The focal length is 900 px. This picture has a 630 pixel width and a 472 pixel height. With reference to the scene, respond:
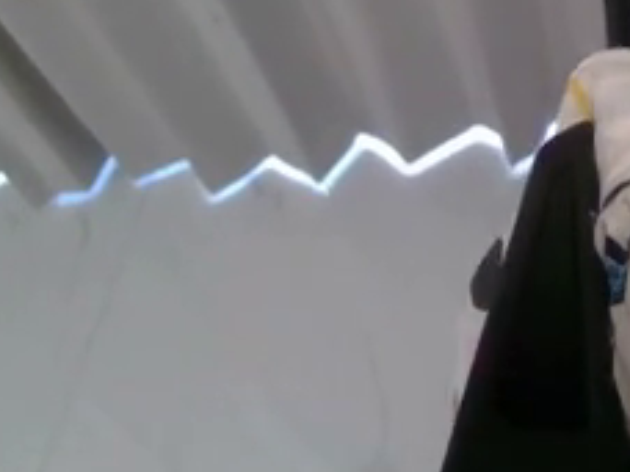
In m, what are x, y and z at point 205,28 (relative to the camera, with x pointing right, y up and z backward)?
(-0.152, 0.304, -1.365)

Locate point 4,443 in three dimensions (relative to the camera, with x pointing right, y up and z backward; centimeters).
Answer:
(-46.9, -32.1, -158.3)

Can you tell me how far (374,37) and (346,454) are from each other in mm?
618

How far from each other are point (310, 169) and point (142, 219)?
0.324 metres

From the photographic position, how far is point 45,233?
5.867ft

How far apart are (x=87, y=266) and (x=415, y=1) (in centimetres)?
78.1

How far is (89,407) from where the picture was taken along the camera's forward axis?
5.124 ft

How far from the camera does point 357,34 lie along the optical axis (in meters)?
1.338

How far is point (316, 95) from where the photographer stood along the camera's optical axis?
4.905 feet

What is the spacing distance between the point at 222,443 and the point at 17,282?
1.756 ft

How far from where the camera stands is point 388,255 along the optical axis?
1.534 meters

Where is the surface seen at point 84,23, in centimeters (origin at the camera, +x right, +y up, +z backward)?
(-32.2, 30.9, -138.4)

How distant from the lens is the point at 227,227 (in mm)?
1659

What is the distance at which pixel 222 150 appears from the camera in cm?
161.9

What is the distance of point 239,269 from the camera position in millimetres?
1605

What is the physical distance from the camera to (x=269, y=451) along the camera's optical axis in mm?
1416
